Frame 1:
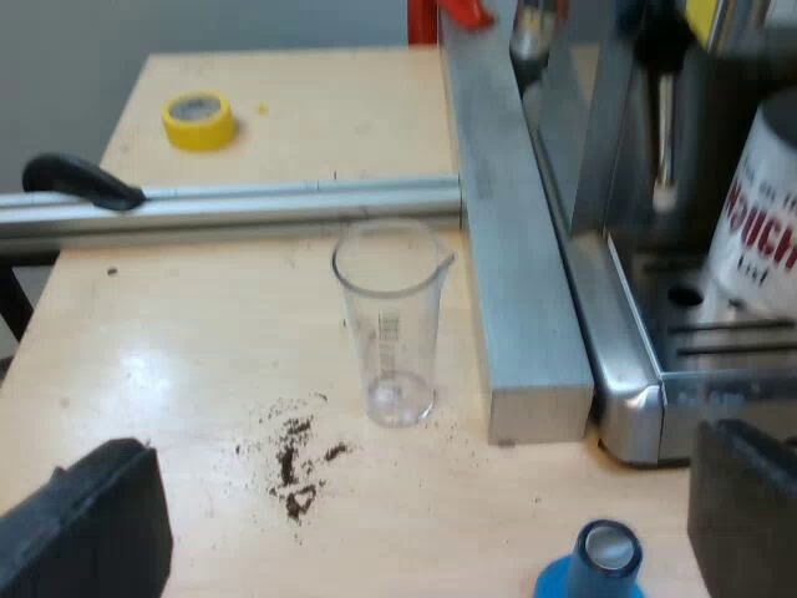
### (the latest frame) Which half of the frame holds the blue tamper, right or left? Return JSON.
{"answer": "right"}

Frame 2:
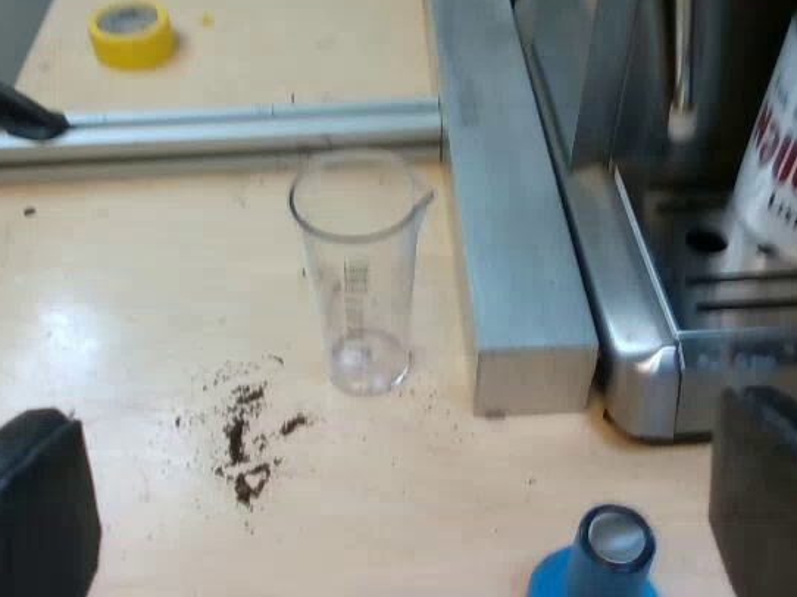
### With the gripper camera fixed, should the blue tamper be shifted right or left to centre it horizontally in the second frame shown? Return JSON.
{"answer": "left"}

